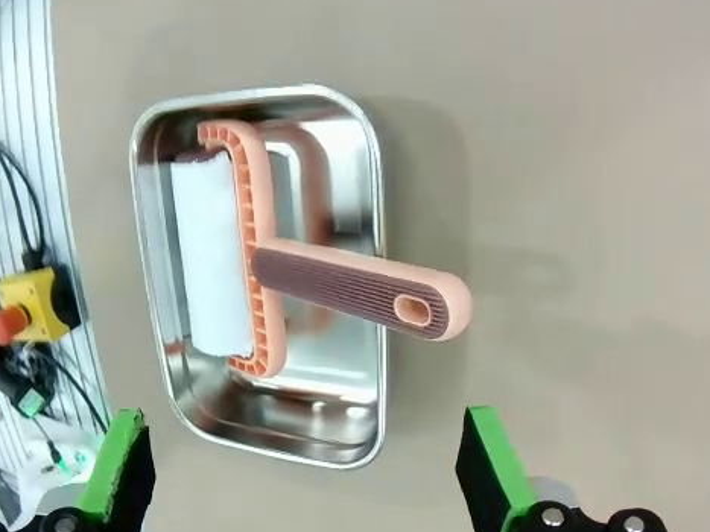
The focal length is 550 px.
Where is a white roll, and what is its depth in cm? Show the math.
Position in the image: (204, 198)
Edges: (200, 161), (223, 354)
Size in the image = sqrt((223 - 200)^2 + (354 - 161)^2) = 194 px
Actual size ≈ 10.1 cm
Distance from the camera = focal length * actual size / size in the image = 550 * 10.1 / 194 = 28.6 cm
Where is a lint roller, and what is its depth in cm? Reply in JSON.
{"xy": [239, 265], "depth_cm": 27.1}
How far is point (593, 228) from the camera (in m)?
0.236
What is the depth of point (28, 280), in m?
0.555
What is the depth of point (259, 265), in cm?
25.6
